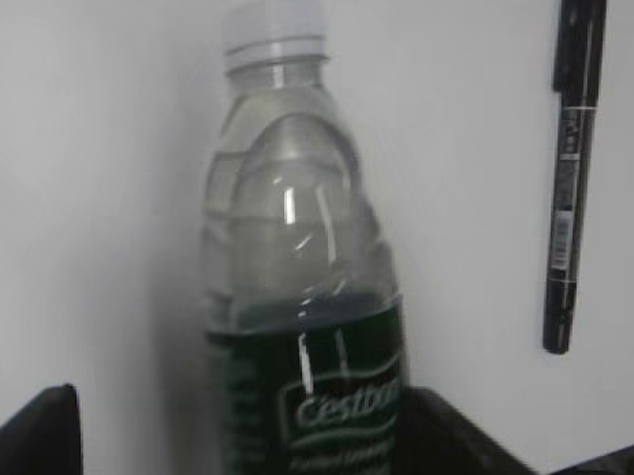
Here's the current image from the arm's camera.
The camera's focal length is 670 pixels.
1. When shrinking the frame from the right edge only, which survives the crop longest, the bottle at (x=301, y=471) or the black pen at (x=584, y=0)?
the bottle
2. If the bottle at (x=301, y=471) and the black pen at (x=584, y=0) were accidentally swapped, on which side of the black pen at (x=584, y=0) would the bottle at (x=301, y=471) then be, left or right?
right
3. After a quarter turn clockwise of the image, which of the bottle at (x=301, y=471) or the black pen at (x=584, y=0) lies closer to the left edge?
the bottle
